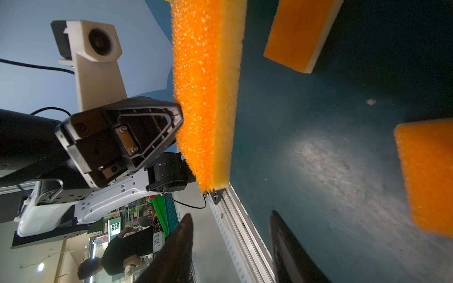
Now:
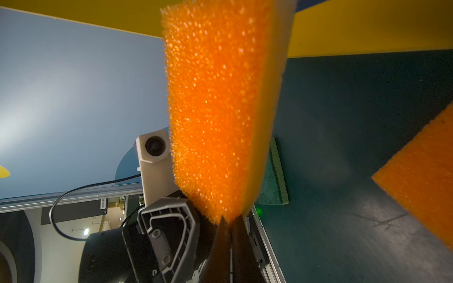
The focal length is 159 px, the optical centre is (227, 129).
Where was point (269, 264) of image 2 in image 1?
[224, 190]
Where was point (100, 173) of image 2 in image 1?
hidden
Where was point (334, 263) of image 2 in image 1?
[258, 145]
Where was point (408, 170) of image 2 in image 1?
[276, 35]
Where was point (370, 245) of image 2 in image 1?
[272, 112]
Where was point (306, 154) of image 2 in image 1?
hidden
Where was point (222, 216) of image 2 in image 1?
moved
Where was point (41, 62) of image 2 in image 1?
out of view
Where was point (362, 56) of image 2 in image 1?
out of view
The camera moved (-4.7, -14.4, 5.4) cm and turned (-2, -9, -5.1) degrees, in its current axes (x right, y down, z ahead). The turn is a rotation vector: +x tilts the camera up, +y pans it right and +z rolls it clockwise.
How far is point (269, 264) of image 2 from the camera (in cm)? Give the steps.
Match in image 1: (224, 190)
Lens distortion: small, but non-square pixels can throw off triangulation
Depth by eye ≈ 34.1 cm
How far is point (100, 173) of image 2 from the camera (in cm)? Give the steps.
Match in image 1: hidden, so can't triangulate
Depth by eye ≈ 59.7 cm
